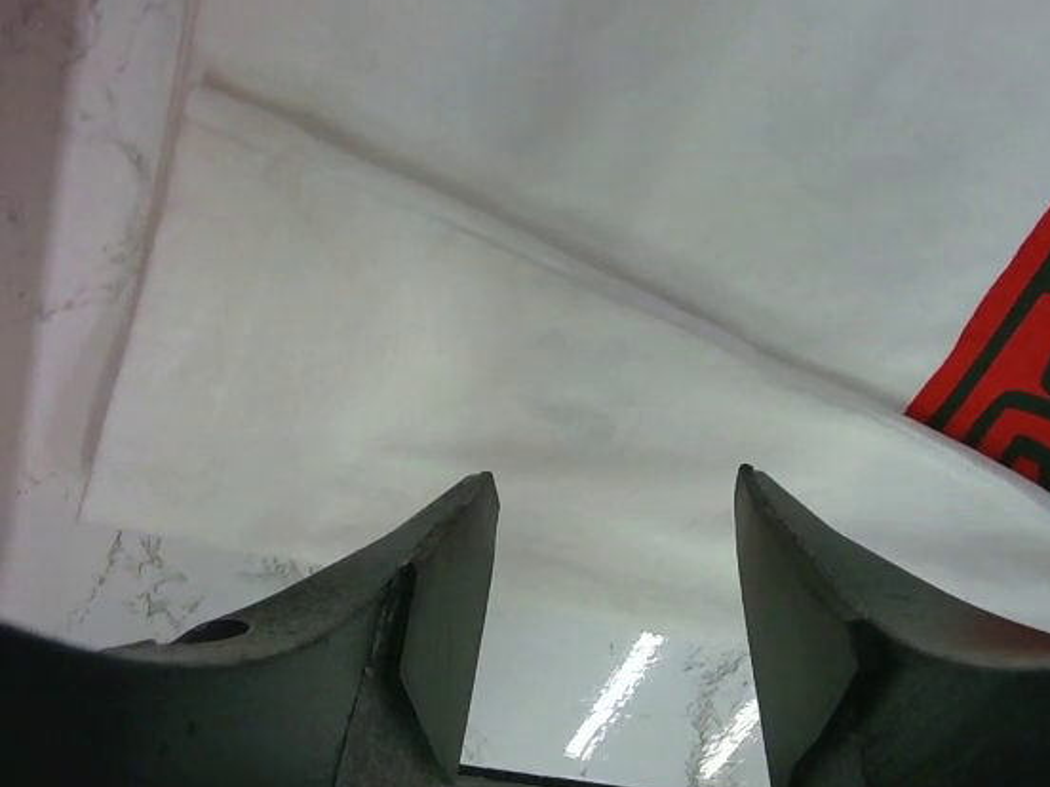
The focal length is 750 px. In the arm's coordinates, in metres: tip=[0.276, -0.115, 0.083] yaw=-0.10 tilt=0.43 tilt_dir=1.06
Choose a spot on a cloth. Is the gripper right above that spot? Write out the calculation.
Cloth: at (571, 225)
Where the gripper would land: (567, 345)
Gap right in the image: about 0.003 m
Gap up in the image: about 0.034 m
Image right, in the arm's axes = (cos(yaw), sin(yaw)) = (cos(-0.10), sin(-0.10)) = (0.995, -0.100)
Image up, in the arm's axes = (-sin(yaw), cos(yaw)) = (0.100, 0.995)
Move = gap right * image right + gap up * image up = 0.003 * (0.995, -0.100) + 0.034 * (0.100, 0.995) = (0.006, 0.034) m
Target = tip + move = (0.276, -0.115) + (0.006, 0.034) = (0.282, -0.081) m
Length of the move = sqrt(0.006^2 + 0.034^2) = 0.035 m
Lined up (within 0.02 m)? 0.035 >= 0.02, so no
